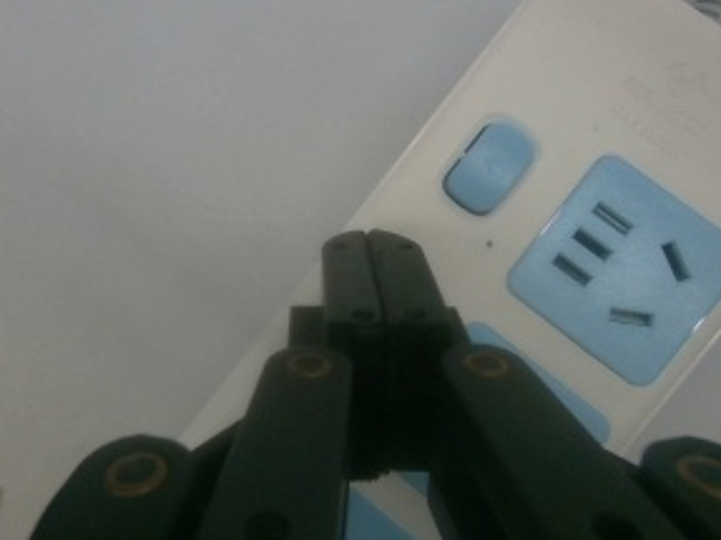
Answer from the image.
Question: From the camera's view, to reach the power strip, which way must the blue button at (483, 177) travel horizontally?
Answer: right

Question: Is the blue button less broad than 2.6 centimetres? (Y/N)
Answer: Y

